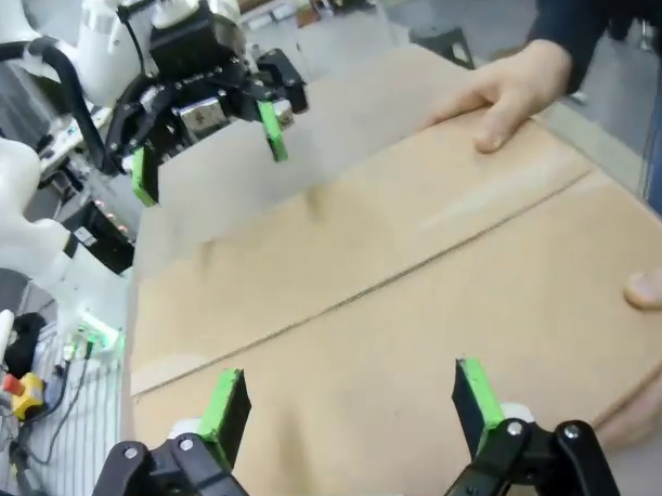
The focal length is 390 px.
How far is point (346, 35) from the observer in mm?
3466

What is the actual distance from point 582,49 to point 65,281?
74.5 centimetres

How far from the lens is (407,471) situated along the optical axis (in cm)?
14.6

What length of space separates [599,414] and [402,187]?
0.619ft

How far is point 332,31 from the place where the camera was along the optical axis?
12.149 feet

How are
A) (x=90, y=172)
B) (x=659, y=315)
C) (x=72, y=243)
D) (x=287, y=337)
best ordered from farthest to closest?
(x=90, y=172) > (x=72, y=243) > (x=287, y=337) > (x=659, y=315)

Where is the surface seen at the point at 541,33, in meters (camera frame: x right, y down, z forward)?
(0.176, -0.182, 0.264)

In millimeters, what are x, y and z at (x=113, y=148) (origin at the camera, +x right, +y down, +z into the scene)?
(-158, -73, 251)

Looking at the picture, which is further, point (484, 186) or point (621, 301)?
point (484, 186)

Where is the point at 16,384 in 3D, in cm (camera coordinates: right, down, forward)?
(-63.3, 26.9, 57.6)

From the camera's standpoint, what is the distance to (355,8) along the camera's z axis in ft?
13.63

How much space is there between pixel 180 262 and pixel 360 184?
154 millimetres

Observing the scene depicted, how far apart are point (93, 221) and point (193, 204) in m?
1.49

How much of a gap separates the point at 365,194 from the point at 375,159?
3.9 centimetres

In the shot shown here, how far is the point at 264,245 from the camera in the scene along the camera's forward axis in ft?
0.91

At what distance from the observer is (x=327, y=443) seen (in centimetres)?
16.9

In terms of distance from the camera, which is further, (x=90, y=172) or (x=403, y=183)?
(x=90, y=172)

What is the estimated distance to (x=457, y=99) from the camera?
29.6 centimetres

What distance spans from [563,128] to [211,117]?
1.88 metres

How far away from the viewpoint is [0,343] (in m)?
0.64

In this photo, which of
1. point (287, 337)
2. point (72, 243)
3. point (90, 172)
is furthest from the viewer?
point (90, 172)

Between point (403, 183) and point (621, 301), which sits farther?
point (403, 183)

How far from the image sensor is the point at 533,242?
0.20m
